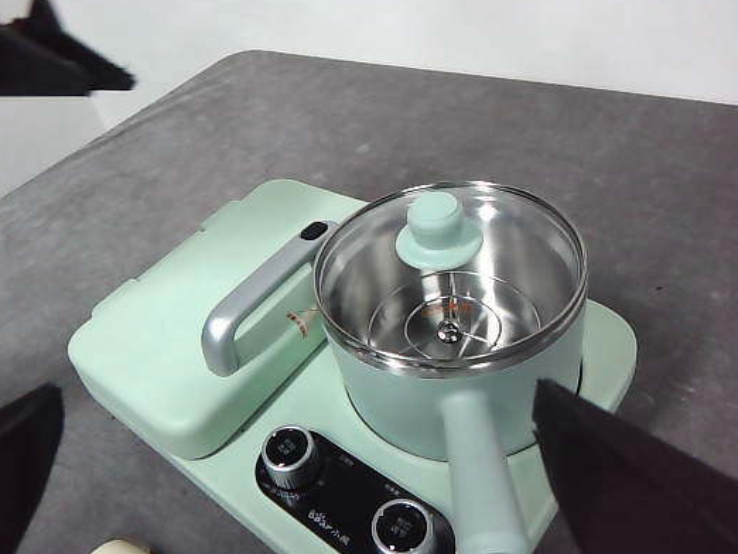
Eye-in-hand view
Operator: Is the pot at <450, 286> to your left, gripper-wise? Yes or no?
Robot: No
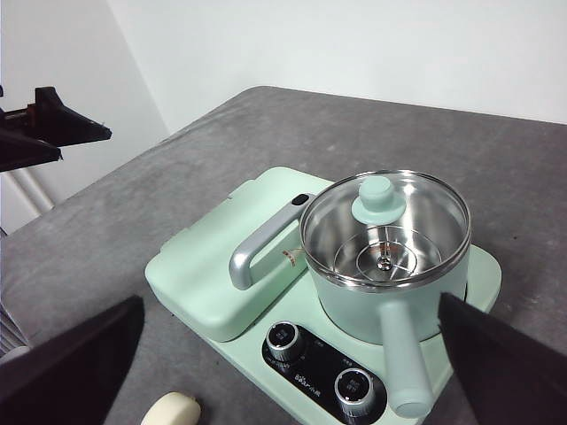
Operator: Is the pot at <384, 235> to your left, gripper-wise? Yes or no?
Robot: No
